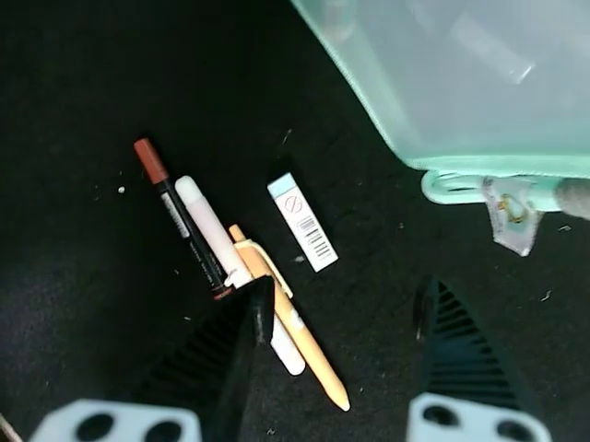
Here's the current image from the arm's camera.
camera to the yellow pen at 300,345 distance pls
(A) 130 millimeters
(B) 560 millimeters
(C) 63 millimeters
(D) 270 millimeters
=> D
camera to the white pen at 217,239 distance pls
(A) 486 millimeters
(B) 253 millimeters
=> B
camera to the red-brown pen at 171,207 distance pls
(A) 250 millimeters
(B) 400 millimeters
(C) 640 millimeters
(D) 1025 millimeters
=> A
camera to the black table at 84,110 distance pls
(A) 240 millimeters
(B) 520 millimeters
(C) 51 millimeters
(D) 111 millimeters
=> A
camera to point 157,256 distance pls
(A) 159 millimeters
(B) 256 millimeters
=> B
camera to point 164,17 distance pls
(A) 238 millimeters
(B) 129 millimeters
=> A
